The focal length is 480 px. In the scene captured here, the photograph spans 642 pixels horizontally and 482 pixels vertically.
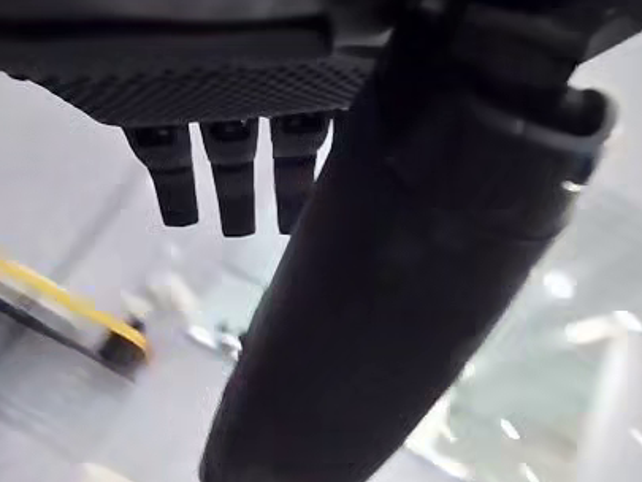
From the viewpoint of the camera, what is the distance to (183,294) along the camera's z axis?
0.71 meters

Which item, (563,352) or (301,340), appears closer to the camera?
(301,340)

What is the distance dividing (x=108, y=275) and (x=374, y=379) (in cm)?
65.0

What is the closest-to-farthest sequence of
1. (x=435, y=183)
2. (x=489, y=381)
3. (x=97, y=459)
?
1. (x=435, y=183)
2. (x=97, y=459)
3. (x=489, y=381)

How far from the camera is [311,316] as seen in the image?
0.193ft

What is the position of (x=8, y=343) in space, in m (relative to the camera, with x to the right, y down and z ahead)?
(-0.421, 0.137, 0.616)

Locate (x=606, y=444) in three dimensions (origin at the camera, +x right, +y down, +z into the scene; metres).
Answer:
(0.436, 0.313, 0.727)

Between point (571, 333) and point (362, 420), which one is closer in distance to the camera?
point (362, 420)

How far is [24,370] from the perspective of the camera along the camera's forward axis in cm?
61.8

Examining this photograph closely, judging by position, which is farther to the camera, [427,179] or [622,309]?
[622,309]

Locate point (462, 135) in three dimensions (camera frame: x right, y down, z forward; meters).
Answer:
(0.013, -0.010, 0.049)

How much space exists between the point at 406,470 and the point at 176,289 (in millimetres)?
428

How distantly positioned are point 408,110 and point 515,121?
0.01m

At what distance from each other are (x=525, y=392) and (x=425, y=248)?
0.79 metres

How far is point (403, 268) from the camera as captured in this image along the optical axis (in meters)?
0.05

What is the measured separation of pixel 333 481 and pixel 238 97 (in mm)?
58

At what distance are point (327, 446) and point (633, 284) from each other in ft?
3.10

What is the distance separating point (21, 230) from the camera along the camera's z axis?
618 millimetres

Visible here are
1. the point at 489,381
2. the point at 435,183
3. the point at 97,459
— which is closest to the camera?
the point at 435,183

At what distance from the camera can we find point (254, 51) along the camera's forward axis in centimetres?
5.5

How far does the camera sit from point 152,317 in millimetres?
688

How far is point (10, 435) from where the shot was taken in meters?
0.58

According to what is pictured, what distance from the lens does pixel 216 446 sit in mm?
72
